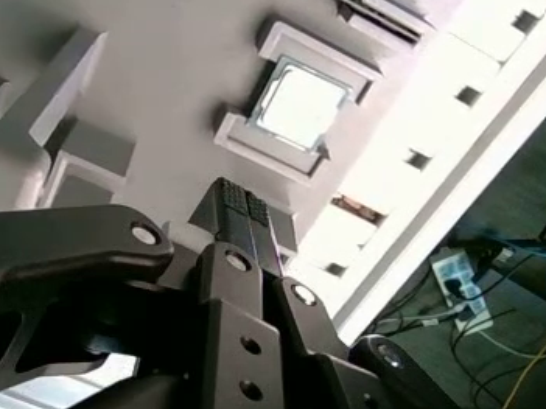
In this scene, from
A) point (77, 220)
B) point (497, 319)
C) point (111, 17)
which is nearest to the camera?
point (77, 220)

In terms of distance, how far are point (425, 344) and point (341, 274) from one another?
1.224 m

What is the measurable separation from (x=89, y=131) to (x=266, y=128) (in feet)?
0.292

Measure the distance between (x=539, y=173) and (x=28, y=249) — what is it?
1361mm

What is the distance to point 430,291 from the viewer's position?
145.0cm

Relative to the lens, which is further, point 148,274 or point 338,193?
point 338,193

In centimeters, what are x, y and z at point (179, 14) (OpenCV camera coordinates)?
(-4.4, -8.8, 29.2)

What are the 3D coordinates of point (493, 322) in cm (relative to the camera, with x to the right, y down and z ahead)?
(51.3, 28.0, 149.0)

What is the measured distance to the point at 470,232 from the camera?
1381 millimetres

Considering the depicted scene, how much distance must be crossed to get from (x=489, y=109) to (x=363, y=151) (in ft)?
0.216

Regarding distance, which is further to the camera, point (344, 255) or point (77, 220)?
point (344, 255)

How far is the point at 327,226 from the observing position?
0.362m

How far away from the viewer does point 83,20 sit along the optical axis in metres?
0.290

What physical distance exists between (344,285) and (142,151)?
0.149 m

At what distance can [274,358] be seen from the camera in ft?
0.320

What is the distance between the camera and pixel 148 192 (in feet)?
1.098

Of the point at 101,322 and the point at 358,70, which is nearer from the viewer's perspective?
the point at 101,322

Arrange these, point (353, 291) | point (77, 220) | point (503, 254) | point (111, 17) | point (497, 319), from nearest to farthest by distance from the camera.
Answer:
point (77, 220) → point (111, 17) → point (353, 291) → point (503, 254) → point (497, 319)

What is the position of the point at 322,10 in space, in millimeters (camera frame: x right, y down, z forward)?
(22, -88, 297)

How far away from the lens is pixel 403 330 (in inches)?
58.79

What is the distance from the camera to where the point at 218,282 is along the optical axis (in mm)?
114

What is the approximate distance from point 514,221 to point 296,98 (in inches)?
46.65

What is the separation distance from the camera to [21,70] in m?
0.298
